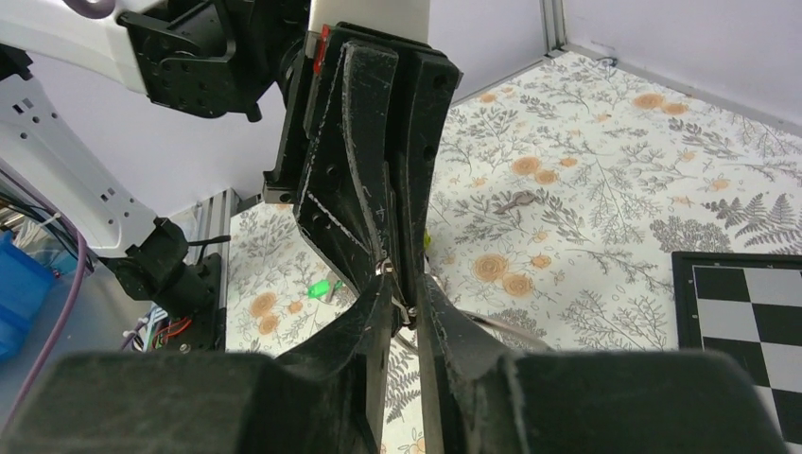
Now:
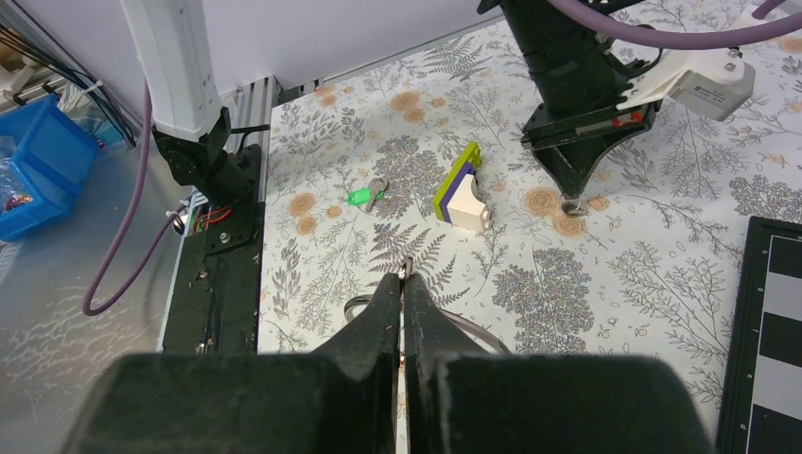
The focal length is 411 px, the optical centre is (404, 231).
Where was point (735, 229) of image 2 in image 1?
[663, 266]
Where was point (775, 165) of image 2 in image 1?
[683, 205]
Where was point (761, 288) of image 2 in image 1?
[695, 314]
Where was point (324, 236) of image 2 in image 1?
[287, 333]
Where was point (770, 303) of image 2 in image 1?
[705, 327]
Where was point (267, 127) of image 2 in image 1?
[227, 236]
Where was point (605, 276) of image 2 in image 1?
[559, 328]
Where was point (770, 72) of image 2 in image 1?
[660, 131]
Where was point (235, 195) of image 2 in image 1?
[194, 305]
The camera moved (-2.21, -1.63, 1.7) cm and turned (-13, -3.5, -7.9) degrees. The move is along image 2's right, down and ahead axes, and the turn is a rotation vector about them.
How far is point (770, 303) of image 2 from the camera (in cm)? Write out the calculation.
Match in image 1: (705, 327)
Lens distortion: small
Without the rotation = (705, 327) rotated by (13, 3.5, 7.9) degrees = (723, 277)
Disparity in x = 723 - 770 = -47 px
Pixels from centre = 723 - 404 = 319 px
Depth = (focal length * move right - pixels from centre * move ahead) / disparity = (411 * (-2.21) - 319 * 1.7) / (-47) = (-908.31 - 542.3) / (-47) = -1450.61 / (-47) = 30.9 cm
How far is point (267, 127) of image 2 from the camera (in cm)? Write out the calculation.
Match in image 1: (227, 236)
Lens distortion: small
Without the rotation = (227, 236) rotated by (13, 3.5, 7.9) degrees = (259, 120)
Disparity in x = 259 - 267 = -8 px, too small to triangulate
Depth ≈ 66.7 cm
